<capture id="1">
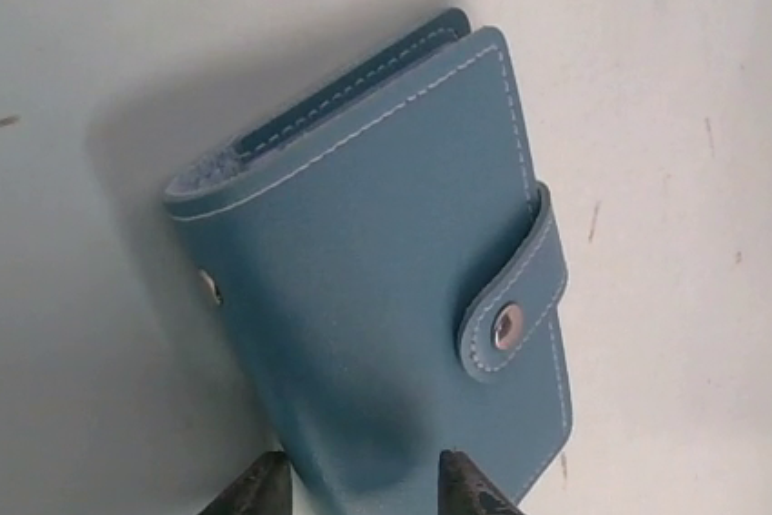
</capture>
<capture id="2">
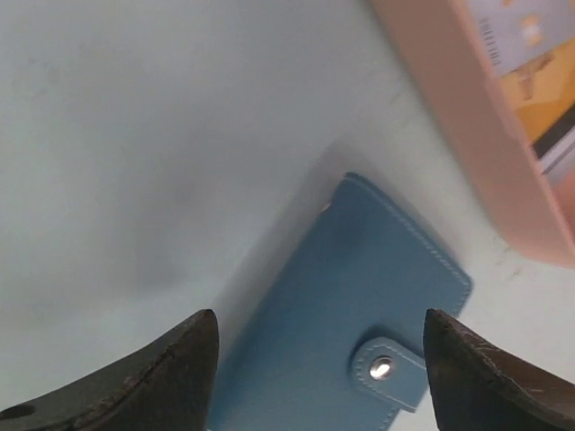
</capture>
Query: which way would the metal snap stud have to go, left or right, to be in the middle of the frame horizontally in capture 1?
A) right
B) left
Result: B)
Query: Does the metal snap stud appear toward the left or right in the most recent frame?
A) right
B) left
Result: A)
